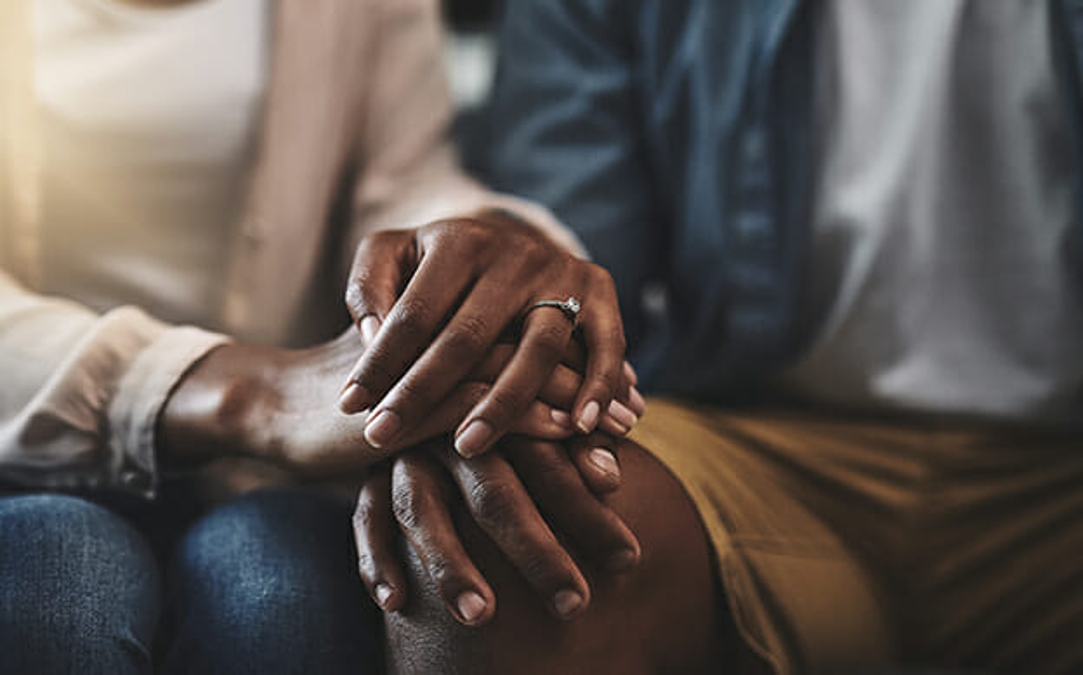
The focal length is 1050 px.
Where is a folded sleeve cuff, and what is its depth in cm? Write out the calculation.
Position in the image: (151, 399)
Edges: (117, 486), (181, 327)
Size in pixels = √((181 − 117)² + (486 − 327)²) = 171 px
Real size ≈ 8.0 cm
Depth = focal length × real size ÷ size in pixels = 1050 × 8.0 ÷ 171 = 49.1 cm
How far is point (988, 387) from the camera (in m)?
0.606
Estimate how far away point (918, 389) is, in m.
0.615
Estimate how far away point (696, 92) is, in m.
0.664
